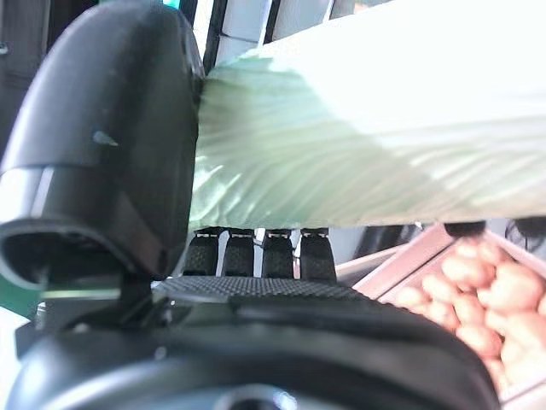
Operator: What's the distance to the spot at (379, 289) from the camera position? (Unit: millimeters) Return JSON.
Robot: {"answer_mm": 755}
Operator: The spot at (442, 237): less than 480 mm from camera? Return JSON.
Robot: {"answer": false}
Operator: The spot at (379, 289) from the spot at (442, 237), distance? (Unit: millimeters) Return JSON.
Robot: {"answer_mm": 219}
